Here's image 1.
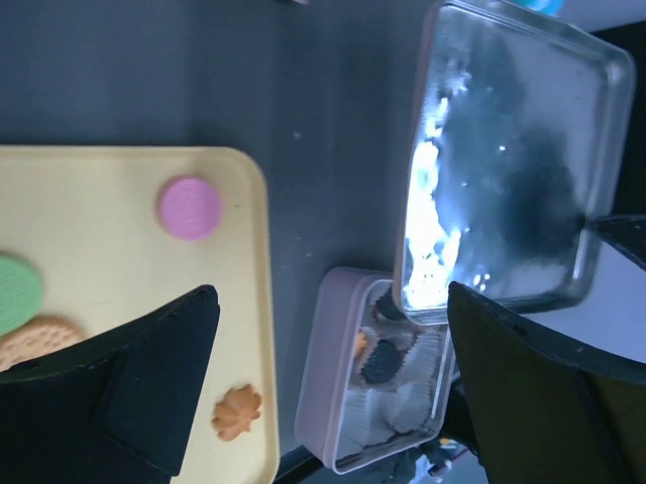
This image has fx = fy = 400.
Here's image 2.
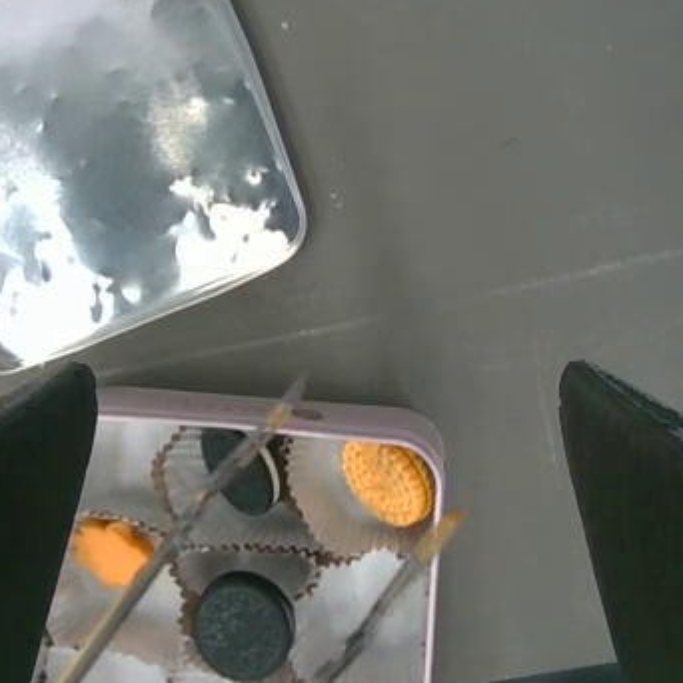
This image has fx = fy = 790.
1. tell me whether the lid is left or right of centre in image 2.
left
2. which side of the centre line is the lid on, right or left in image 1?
right
